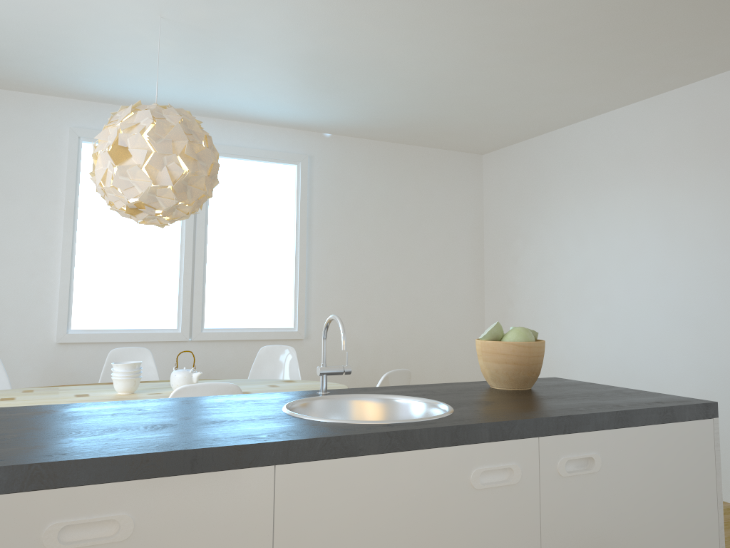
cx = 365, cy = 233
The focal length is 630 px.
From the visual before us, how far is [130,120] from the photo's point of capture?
3068 millimetres

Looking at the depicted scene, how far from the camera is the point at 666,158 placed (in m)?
4.43

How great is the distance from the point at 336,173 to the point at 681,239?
9.23 ft

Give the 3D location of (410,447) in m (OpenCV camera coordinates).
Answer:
(0.09, 0.42, 1.24)

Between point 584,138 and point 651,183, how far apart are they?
788mm

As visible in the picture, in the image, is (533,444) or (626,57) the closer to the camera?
(533,444)

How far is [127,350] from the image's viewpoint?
13.5 feet

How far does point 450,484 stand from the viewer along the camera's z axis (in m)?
1.27

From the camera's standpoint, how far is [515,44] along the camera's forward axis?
3.67 meters

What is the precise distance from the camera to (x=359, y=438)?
119cm

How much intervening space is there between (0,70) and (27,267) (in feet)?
4.47

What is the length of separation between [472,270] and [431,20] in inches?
128

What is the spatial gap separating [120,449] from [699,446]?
1.38 meters

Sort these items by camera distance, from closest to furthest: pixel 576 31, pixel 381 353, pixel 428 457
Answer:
pixel 428 457, pixel 576 31, pixel 381 353

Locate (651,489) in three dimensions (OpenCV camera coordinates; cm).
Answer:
(69, 61, 151)

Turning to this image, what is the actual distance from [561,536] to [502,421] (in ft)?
0.98

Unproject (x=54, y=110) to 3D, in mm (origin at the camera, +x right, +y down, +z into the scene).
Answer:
(-2300, -917, 4674)

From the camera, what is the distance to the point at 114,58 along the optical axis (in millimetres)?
3944

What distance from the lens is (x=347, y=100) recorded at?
185 inches

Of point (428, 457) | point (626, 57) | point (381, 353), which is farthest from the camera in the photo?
point (381, 353)

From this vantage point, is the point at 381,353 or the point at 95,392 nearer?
the point at 95,392

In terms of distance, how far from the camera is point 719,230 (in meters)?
4.04

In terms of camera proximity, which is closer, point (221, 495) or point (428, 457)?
point (221, 495)
